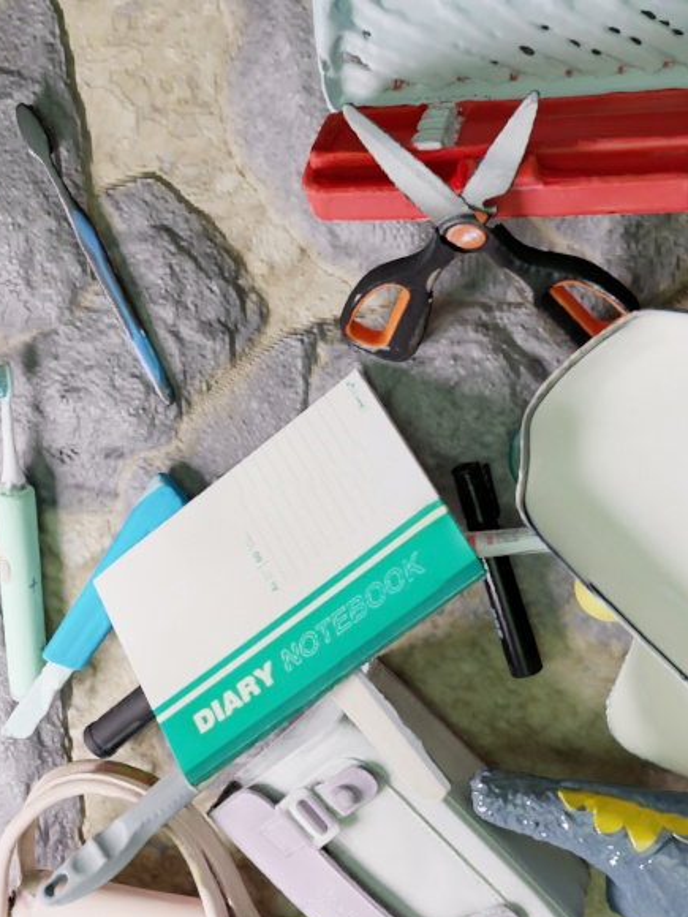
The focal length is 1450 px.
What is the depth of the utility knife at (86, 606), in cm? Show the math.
Opposite edges: (176, 482), (15, 739)
True size parallel to the image plane ≈ 19.0 cm
Apparent size = √((176 − 15)² + (739 − 482)²) = 303 px
Depth = focal length × true size / apparent size = 1450 × 19.0 / 303 = 90.9 cm
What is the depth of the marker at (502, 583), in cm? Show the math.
Opposite edges: (468, 461), (525, 677)
True size parallel to the image plane ≈ 13.0 cm
Apparent size = √((525 − 468)² + (677 − 461)²) = 223 px
Depth = focal length × true size / apparent size = 1450 × 13.0 / 223 = 84.5 cm
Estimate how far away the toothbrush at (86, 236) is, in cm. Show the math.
Opposite edges: (20, 104), (170, 404)
True size parallel to the image plane ≈ 19.4 cm
Apparent size = √((170 − 20)² + (404 − 104)²) = 335 px
Depth = focal length × true size / apparent size = 1450 × 19.4 / 335 = 84.0 cm
